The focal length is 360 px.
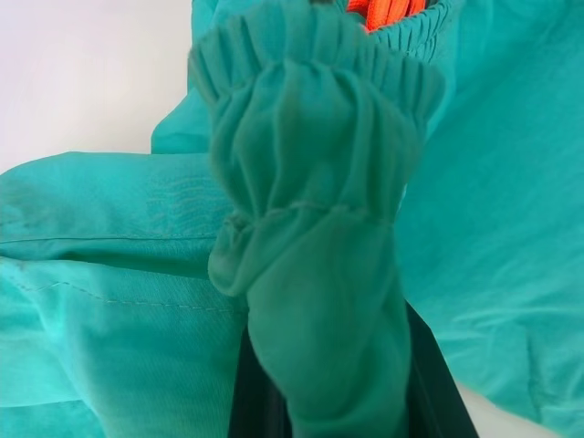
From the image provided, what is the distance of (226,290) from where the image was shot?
0.222 ft

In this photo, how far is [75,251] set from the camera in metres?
0.10

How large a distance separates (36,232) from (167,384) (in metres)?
0.06

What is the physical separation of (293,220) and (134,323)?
0.05 meters

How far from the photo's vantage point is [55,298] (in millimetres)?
97

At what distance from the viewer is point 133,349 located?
8.8 cm

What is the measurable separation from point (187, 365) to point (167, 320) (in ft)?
0.04

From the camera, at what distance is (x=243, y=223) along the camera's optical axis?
0.07 m

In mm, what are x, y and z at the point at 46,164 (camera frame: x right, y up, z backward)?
(-71, 16, -103)

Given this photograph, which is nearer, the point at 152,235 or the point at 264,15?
the point at 264,15

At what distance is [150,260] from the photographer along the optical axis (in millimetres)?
92

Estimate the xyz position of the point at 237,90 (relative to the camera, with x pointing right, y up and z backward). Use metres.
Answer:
(-0.010, 0.024, -0.067)

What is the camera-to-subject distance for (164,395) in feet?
0.28

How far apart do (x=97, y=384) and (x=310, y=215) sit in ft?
0.23

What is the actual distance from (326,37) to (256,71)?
0.01m

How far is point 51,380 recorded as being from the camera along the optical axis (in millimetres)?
110

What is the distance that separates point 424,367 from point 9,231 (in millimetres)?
113

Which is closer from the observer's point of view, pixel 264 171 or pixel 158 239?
pixel 264 171

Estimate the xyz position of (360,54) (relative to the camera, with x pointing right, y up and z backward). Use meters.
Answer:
(0.013, 0.031, -0.067)

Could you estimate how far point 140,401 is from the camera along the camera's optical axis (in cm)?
8.5

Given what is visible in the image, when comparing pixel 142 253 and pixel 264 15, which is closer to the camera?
pixel 264 15
